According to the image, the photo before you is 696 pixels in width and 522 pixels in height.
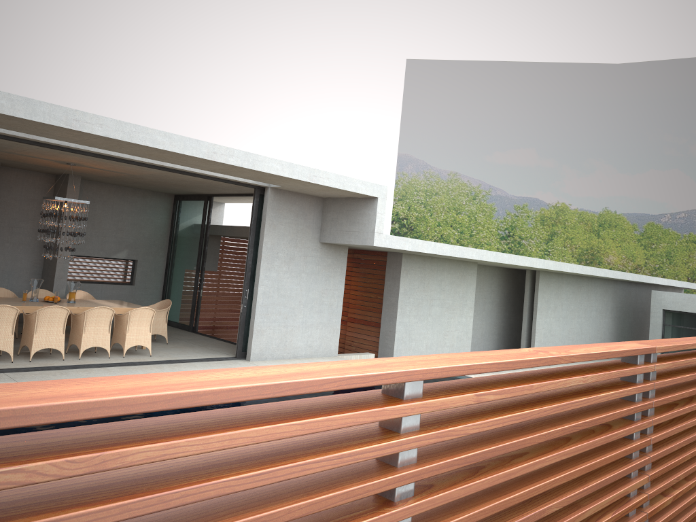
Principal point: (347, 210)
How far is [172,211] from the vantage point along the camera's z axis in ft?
50.0

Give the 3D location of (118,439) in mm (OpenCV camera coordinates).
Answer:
(-392, 391, 1027)

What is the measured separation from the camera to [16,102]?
6872 mm

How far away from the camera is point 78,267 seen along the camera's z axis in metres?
13.7

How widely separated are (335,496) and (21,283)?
43.8ft

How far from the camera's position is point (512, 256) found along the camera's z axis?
49.3 ft

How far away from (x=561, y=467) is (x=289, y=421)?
146 centimetres

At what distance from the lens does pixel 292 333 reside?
11.8 m

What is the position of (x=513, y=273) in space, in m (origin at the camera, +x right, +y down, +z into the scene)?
(5.79, 2.20, 21.00)

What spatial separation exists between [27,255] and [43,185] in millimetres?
1553

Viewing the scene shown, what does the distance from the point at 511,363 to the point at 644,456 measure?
4.78 ft

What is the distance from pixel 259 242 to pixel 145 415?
15.7 feet

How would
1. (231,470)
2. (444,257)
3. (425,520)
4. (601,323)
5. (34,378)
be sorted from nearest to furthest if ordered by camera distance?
(231,470) < (425,520) < (34,378) < (444,257) < (601,323)

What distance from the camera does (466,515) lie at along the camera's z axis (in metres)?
1.71

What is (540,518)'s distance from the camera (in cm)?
218

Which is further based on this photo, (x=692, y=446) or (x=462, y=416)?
(x=692, y=446)

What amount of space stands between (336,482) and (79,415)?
68 cm

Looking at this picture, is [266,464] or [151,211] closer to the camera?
[266,464]

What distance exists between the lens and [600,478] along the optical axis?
244 cm

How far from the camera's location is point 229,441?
44.5 inches

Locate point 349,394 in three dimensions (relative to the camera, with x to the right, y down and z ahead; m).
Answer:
(0.00, 0.48, 1.55)

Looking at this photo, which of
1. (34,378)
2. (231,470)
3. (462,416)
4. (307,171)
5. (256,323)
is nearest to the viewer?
(231,470)

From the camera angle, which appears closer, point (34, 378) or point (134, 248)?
point (34, 378)
